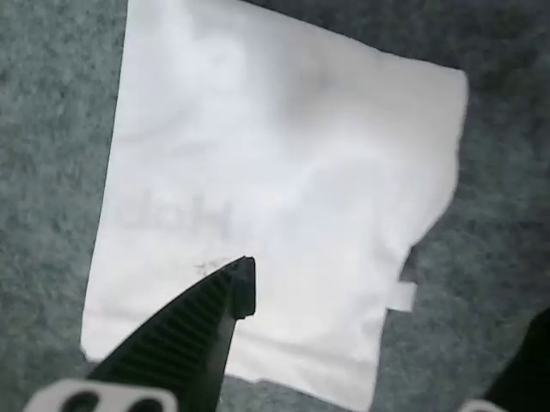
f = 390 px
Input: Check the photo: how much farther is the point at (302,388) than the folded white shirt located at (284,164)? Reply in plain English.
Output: The range offset of the point at (302,388) beyond the folded white shirt located at (284,164) is 4.2 cm.
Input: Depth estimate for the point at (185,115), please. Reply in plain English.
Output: Relative to the camera, the point at (185,115) sits at a depth of 18.1 cm.
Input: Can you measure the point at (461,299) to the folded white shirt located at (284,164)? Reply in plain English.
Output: The segment joining the point at (461,299) and the folded white shirt located at (284,164) has a length of 11.5 cm.
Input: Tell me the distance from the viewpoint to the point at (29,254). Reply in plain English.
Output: From the viewpoint of this photo, the point at (29,254) is 21.3 cm away.
